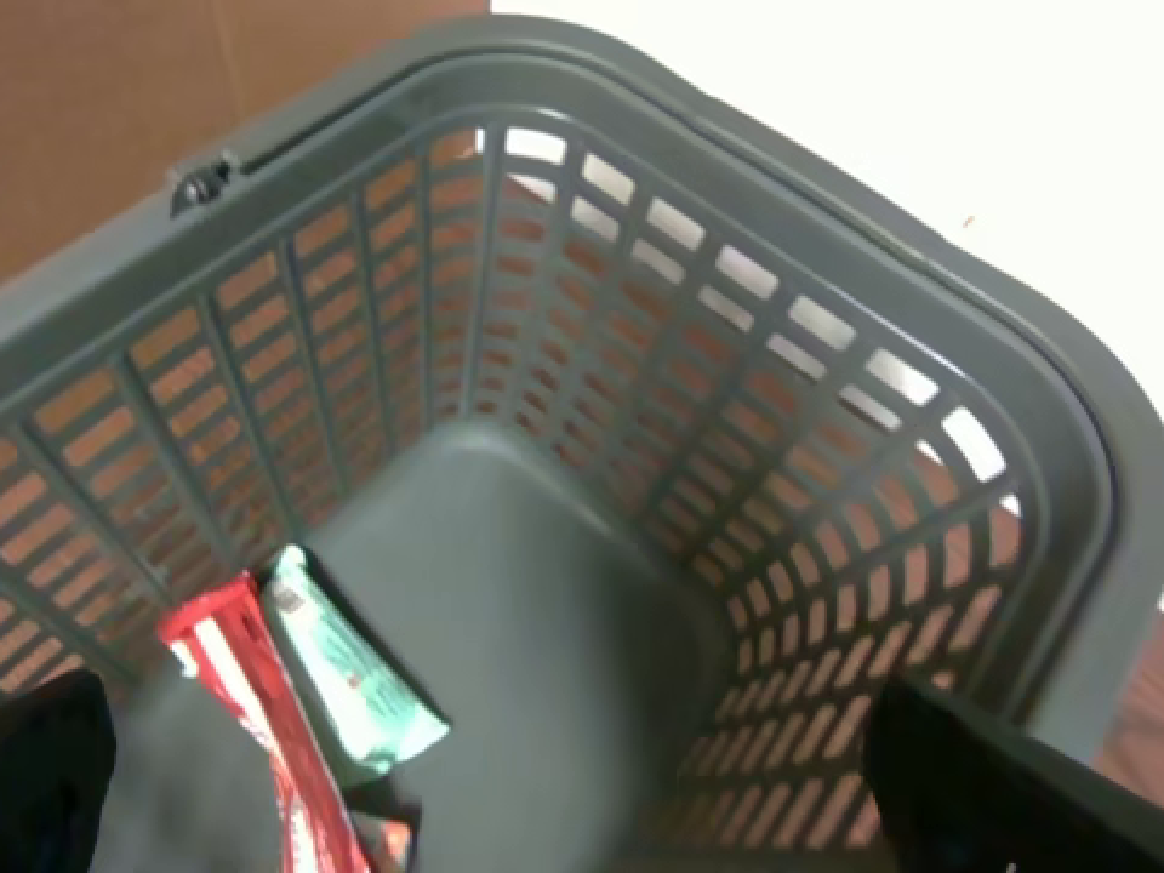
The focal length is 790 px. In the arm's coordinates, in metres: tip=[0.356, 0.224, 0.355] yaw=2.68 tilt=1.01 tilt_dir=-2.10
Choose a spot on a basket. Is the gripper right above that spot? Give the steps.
Basket: pixel (702, 461)
Going straight down, the gripper lands at: (406, 863)
Error right in the image: about 0.134 m
Error up in the image: about 0.177 m
Image right, in the arm's axes = (cos(yaw), sin(yaw)) = (cos(2.68), sin(2.68)) = (-0.895, 0.445)
Image up, in the arm's axes = (-sin(yaw), cos(yaw)) = (-0.445, -0.895)
Move = error right * image right + error up * image up = 0.134 * (-0.895, 0.445) + 0.177 * (-0.445, -0.895) = (-0.199, -0.099) m
Goal = tip + move = (0.356, 0.224) + (-0.199, -0.099) = (0.157, 0.125) m
Length of the move = sqrt((-0.199)^2 + (-0.099)^2) = 0.222 m
Lined up (within 0.02 m)? 0.222 >= 0.02, so no
